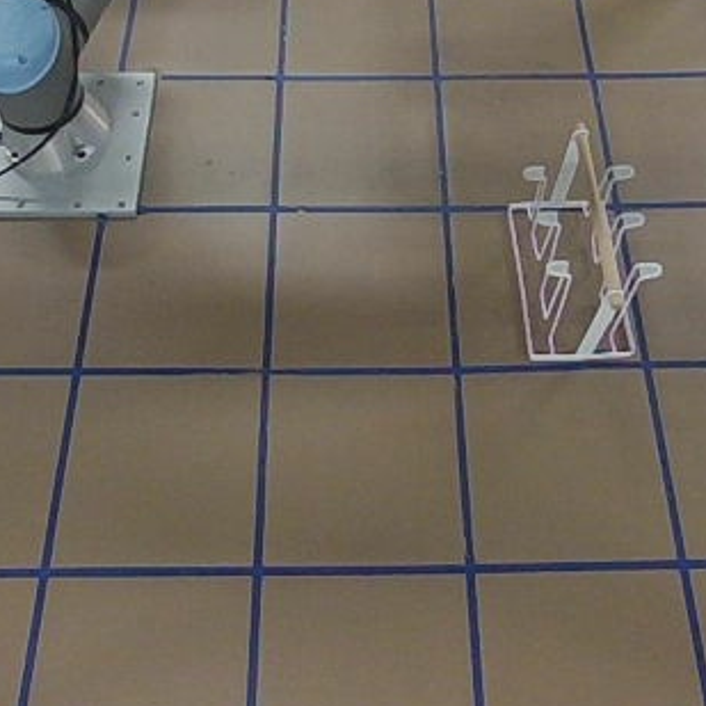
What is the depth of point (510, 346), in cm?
107.7
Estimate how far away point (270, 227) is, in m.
1.16
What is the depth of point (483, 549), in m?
0.95
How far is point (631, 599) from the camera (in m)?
0.93
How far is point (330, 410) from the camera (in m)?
1.04
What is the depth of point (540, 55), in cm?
131.4
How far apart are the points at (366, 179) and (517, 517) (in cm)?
50.1
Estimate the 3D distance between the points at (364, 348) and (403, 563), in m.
0.26
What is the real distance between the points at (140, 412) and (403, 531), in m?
0.35
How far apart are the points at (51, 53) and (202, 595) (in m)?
0.66
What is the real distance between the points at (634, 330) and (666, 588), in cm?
31.0
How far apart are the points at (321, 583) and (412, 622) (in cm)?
10.8
